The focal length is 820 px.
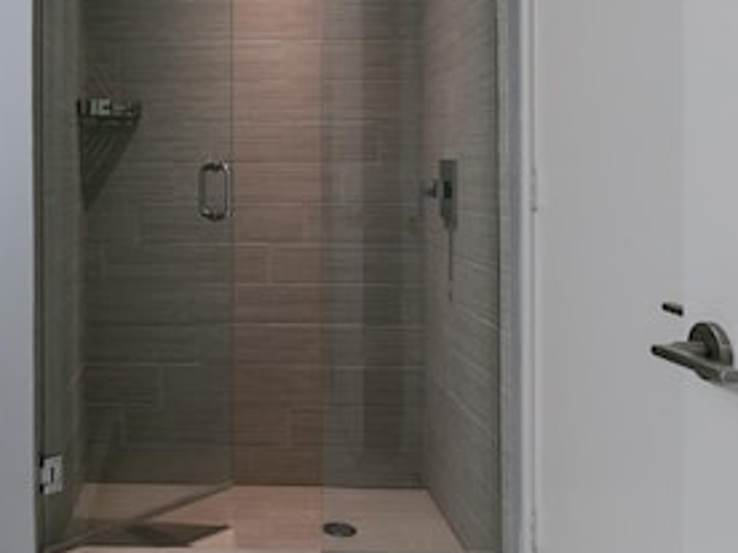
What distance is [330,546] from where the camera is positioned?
8.04 ft

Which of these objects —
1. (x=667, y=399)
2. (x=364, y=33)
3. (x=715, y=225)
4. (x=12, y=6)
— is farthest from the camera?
(x=364, y=33)

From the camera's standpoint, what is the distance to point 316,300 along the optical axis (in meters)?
3.07

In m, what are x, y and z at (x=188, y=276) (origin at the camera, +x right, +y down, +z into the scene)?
(-0.61, 0.00, 2.71)

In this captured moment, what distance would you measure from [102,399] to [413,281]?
3.47ft

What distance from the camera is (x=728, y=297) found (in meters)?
1.15

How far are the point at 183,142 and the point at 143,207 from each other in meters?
0.26

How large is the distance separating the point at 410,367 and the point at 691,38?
1.53 m

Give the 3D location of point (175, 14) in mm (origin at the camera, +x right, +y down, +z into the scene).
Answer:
(-634, -865, 2561)

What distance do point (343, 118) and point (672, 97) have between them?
1138mm

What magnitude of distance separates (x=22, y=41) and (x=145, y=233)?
2.64 feet

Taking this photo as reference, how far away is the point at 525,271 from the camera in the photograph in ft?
7.31

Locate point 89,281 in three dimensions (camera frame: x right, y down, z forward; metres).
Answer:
(-0.89, 0.02, 2.52)

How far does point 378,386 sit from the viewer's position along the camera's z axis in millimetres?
2566

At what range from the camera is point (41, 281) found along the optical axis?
219cm

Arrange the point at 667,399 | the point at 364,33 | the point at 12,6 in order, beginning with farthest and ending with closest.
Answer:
the point at 364,33 > the point at 12,6 > the point at 667,399

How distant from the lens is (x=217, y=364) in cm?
280

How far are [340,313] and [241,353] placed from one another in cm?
60

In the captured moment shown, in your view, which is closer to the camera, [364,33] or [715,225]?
[715,225]

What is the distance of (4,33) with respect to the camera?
2.01 m

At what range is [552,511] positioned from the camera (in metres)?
2.18

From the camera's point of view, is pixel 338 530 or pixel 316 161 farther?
pixel 316 161

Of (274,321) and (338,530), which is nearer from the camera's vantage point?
(338,530)
